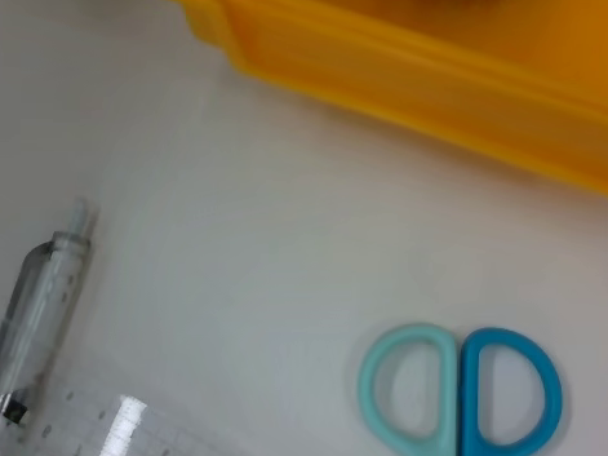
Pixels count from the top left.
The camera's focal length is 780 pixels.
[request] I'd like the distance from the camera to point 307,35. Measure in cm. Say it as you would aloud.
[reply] Eighteen centimetres
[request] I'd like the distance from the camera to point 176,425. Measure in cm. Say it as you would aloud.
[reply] Twenty-one centimetres
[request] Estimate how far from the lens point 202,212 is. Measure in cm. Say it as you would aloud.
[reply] Twenty-three centimetres
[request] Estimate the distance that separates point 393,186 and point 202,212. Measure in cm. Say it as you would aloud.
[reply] Six centimetres
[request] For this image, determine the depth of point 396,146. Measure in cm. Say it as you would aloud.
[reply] Twenty-three centimetres
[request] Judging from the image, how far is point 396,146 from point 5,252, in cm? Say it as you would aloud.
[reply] Twelve centimetres
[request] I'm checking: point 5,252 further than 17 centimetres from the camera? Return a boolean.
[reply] True
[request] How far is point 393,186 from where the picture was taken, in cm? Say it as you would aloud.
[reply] Twenty-three centimetres
